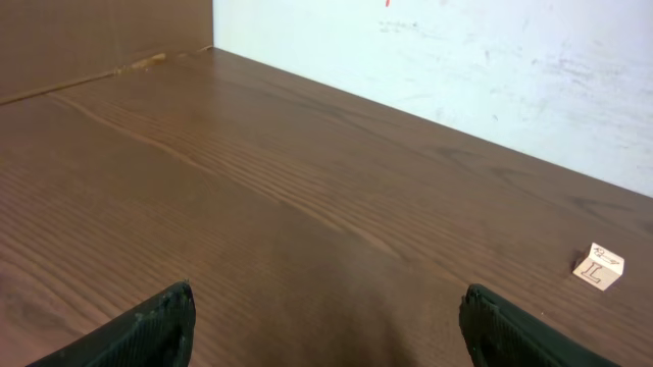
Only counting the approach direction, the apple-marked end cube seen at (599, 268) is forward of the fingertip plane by 0.186 m.
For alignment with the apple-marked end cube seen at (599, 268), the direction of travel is right.
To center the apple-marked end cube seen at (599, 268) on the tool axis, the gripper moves 0.269 m to the right and 0.147 m down.
